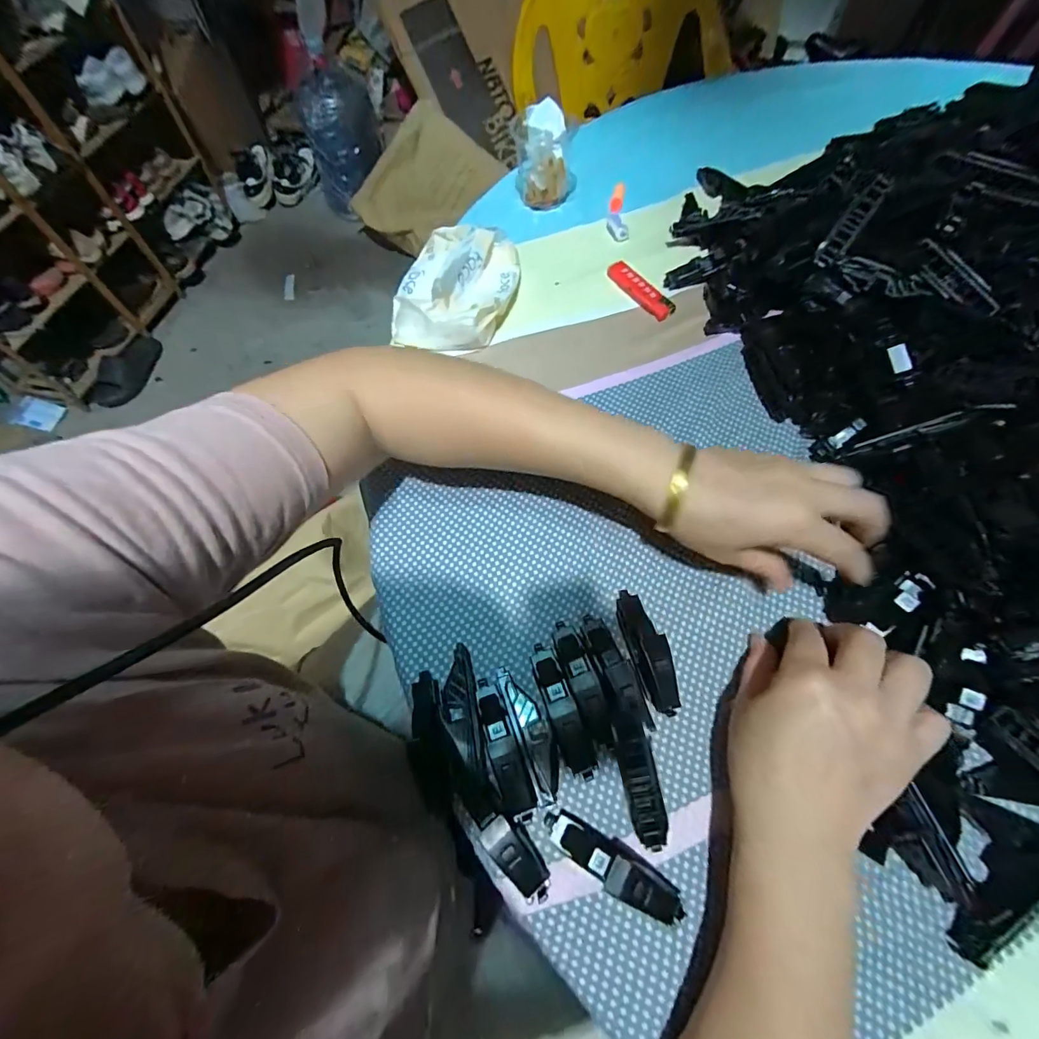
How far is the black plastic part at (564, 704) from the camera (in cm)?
28.7
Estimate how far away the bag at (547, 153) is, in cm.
49.5
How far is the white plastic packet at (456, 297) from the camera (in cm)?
42.6
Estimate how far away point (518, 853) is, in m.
0.242
